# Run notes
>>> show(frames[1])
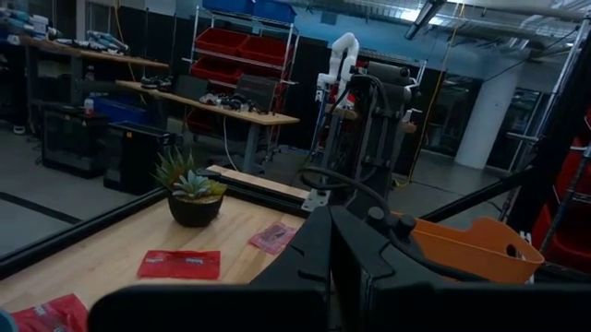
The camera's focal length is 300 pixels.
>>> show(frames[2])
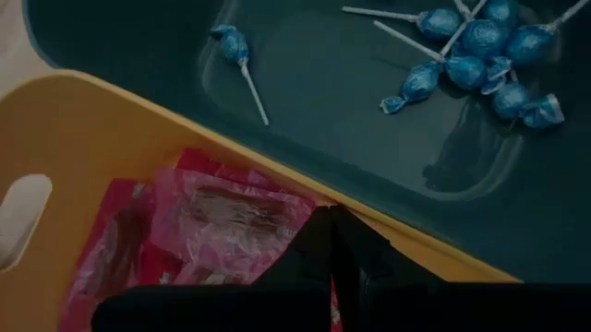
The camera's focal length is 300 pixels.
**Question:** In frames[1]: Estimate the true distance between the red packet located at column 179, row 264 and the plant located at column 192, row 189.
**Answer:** 0.129 m.

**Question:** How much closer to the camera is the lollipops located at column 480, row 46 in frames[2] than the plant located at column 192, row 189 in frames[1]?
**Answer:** 0.324 m.

